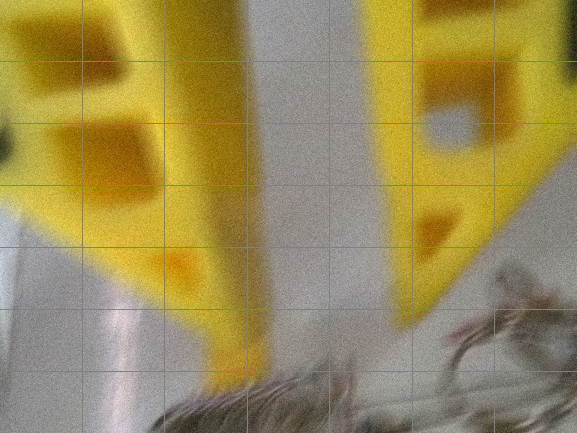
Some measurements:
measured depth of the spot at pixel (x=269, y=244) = 0.247 metres
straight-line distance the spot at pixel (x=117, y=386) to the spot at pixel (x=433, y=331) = 0.123 metres
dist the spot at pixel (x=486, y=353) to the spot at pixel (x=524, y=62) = 0.186 metres
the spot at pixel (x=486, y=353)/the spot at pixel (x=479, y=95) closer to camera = the spot at pixel (x=479, y=95)
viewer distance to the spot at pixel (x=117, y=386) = 0.238 metres
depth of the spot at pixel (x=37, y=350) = 0.245 metres
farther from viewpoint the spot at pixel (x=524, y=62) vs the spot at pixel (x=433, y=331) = the spot at pixel (x=433, y=331)
